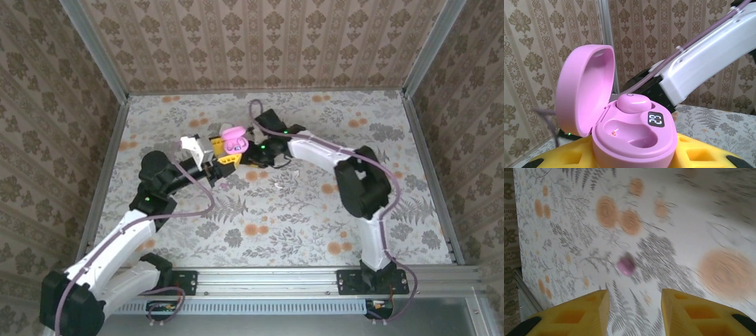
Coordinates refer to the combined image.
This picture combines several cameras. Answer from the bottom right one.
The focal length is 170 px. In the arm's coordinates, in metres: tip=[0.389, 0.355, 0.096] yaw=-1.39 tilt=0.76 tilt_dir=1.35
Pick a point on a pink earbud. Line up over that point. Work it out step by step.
Pink earbud: at (625, 266)
Spot straight below the gripper: (692, 260)
Offset right in the picture ≈ -0.072 m
Offset up in the picture ≈ -0.018 m
Picture right, in the arm's axes = (cos(yaw), sin(yaw)) = (cos(-1.39), sin(-1.39)) = (0.180, -0.984)
Picture up, in the arm's axes = (-sin(yaw), cos(yaw)) = (0.984, 0.180)
Move = offset right × picture right + offset up × picture up = -0.072 × (0.180, -0.984) + (-0.018) × (0.984, 0.180) = (-0.031, 0.068) m
Target = tip + move = (0.389, 0.355) + (-0.031, 0.068) = (0.358, 0.423) m
Length of the move = √((-0.031)² + 0.068²) = 0.075 m
Lined up to begin with (within 0.02 m)? 0.075 ≥ 0.02, so no
